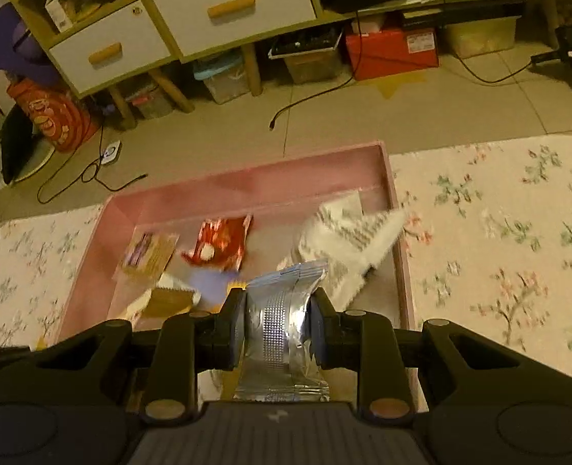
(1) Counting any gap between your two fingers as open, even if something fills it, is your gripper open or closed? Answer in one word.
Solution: Open
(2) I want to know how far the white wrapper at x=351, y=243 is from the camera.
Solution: About 22.0 centimetres from the camera.
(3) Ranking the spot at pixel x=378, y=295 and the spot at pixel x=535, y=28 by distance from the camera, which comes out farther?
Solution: the spot at pixel x=535, y=28
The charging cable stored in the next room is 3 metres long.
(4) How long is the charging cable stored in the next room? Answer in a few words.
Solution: 3 metres long
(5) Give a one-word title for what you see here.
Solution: Wrappers
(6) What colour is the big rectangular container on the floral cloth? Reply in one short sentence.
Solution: The container is pink.
